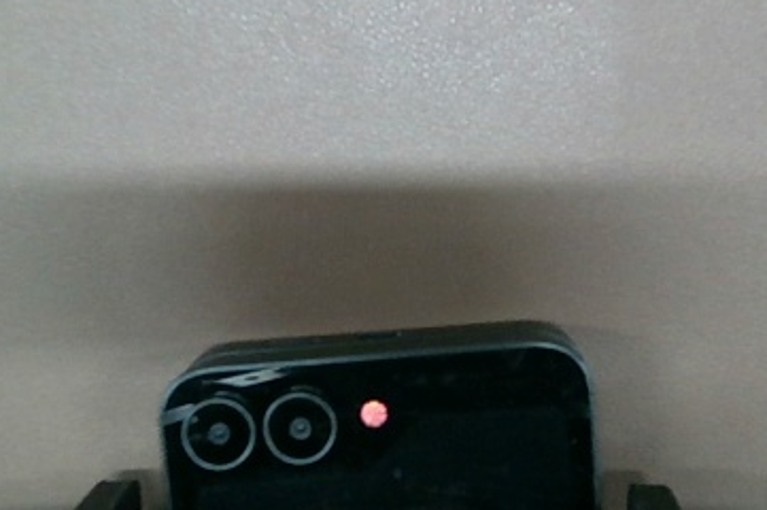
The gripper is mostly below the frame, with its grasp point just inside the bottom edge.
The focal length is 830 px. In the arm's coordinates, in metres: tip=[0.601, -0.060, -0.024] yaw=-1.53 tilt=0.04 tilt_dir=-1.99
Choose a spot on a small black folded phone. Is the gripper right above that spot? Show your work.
Small black folded phone: pixel (381, 491)
Going straight down, the gripper lands at: (386, 503)
Error right in the picture: about 0.001 m
Error up in the picture: about 0.018 m
Picture right, in the arm's axes = (cos(yaw), sin(yaw)) = (cos(-1.53), sin(-1.53)) = (0.041, -0.999)
Picture up, in the arm's axes = (-sin(yaw), cos(yaw)) = (0.999, 0.041)
Move = error right * picture right + error up * picture up = 0.001 * (0.041, -0.999) + 0.018 * (0.999, 0.041) = (0.018, 0.000) m
New position = tip + move = (0.601, -0.060) + (0.018, 0.000) = (0.619, -0.060) m
Length of the move = sqrt(0.018^2 + 0.000^2) = 0.018 m
Lined up (within 0.02 m)? 0.018 < 0.02, so yes
